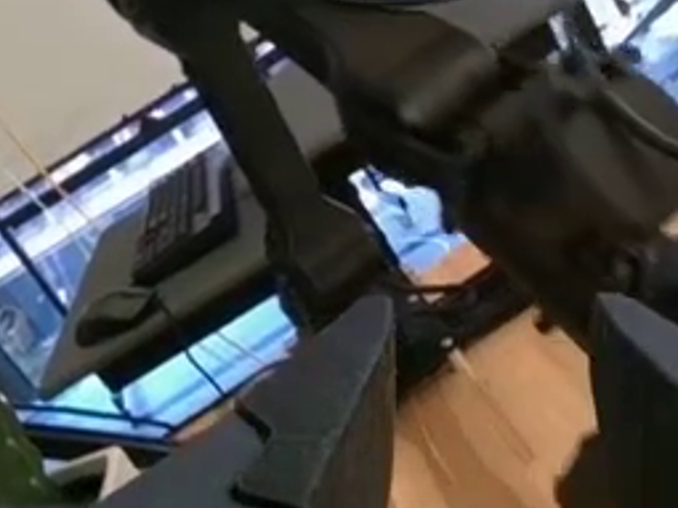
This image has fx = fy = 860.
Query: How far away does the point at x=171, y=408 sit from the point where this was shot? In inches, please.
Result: about 37.6 inches
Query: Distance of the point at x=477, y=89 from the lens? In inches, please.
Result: about 15.6 inches
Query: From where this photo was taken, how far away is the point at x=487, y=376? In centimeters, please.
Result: about 69.4 centimeters
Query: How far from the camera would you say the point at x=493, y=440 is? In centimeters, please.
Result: about 62.7 centimeters
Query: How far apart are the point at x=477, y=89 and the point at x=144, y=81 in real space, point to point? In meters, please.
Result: about 2.961 meters
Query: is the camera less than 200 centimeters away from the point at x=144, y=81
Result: no
